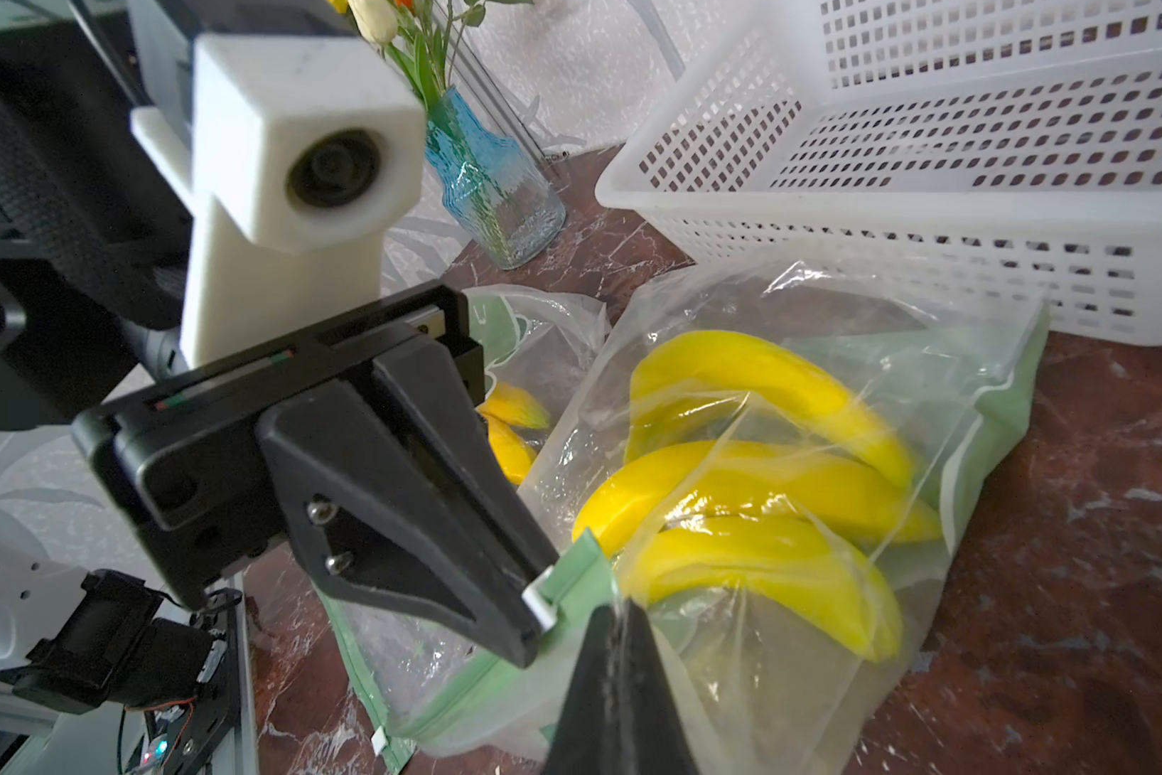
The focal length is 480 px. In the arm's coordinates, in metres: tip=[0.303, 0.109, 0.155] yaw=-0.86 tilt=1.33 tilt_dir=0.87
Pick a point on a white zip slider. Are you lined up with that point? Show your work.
White zip slider: pixel (538, 602)
Going straight down, the gripper lands at: (831, 762)
Offset right in the image: about -0.022 m
Offset up in the image: about 0.010 m
Image right, in the arm's axes = (cos(yaw), sin(yaw)) = (cos(-0.86), sin(-0.86)) = (0.652, -0.758)
Image up, in the arm's axes = (-sin(yaw), cos(yaw)) = (0.758, 0.652)
Move = offset right * image right + offset up * image up = -0.022 * (0.652, -0.758) + 0.010 * (0.758, 0.652) = (-0.007, 0.023) m
Goal = tip + move = (0.303, 0.109) + (-0.007, 0.023) = (0.296, 0.132) m
Length of the move = sqrt((-0.007)^2 + 0.023^2) = 0.024 m
Lined up (within 0.02 m)? 0.024 >= 0.02, so no
